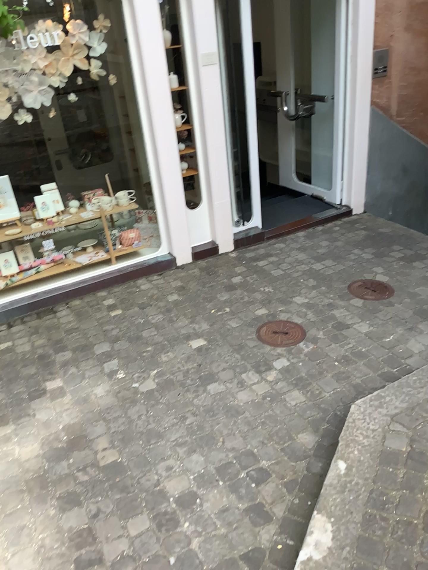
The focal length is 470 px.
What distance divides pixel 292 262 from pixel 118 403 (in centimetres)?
196

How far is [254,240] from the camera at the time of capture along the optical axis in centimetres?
423

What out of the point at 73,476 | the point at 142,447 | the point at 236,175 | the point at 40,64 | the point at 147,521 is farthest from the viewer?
the point at 236,175

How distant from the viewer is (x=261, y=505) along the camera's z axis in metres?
1.82

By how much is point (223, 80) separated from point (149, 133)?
2.51 ft

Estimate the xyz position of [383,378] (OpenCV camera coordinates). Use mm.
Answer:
(875, 513, 2434)

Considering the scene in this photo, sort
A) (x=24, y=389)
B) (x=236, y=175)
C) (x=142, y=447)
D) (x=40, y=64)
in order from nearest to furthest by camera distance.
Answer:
(x=142, y=447) < (x=24, y=389) < (x=40, y=64) < (x=236, y=175)

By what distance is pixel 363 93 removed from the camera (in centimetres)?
412

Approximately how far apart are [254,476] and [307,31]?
3991 millimetres

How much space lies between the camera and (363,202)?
470 centimetres

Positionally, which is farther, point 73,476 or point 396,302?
point 396,302

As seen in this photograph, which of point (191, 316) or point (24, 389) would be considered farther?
point (191, 316)

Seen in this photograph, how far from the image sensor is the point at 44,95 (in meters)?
3.10

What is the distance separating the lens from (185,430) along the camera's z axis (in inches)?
87.7

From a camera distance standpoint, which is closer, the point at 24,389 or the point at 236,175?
the point at 24,389

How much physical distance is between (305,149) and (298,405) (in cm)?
316

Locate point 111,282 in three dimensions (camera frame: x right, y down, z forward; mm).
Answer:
(-789, 31, 3682)

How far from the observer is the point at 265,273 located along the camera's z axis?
3.69 m

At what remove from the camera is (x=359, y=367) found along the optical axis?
2576 mm

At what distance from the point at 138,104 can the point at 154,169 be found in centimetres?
46

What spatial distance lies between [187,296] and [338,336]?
1138 mm

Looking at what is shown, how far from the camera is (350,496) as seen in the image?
5.60 feet

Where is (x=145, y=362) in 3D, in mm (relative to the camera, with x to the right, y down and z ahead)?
(-395, 488, 2748)
